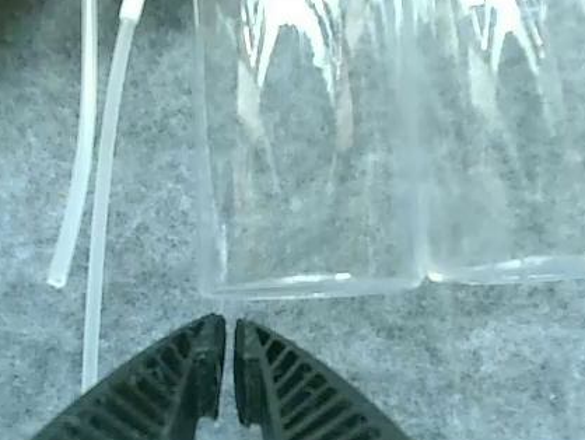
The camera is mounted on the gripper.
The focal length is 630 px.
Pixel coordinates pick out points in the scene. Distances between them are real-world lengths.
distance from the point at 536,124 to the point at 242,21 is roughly 0.071 m
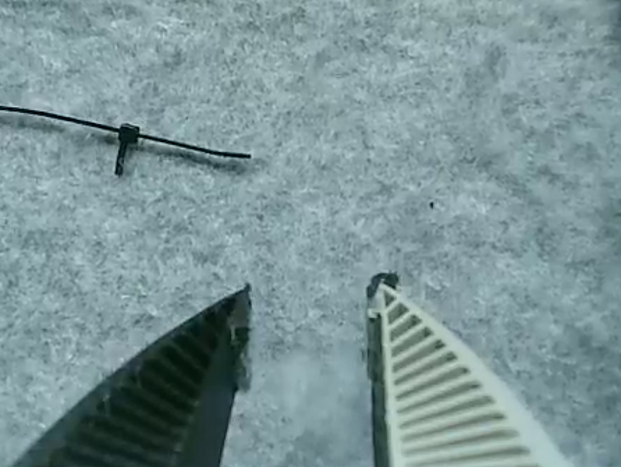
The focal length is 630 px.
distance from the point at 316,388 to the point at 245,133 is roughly 0.069 m
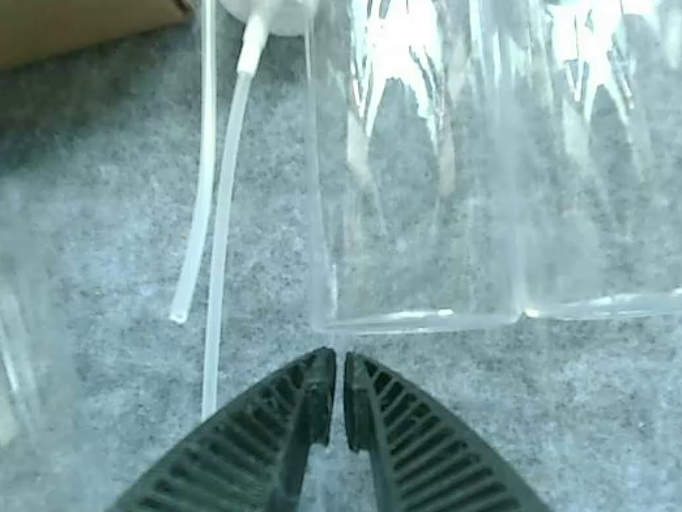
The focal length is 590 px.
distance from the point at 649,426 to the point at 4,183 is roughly 0.163 m
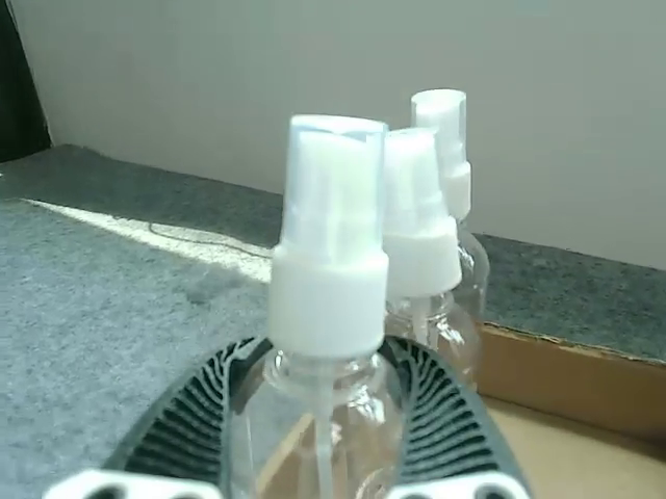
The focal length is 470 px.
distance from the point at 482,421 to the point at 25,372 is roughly 0.260 m
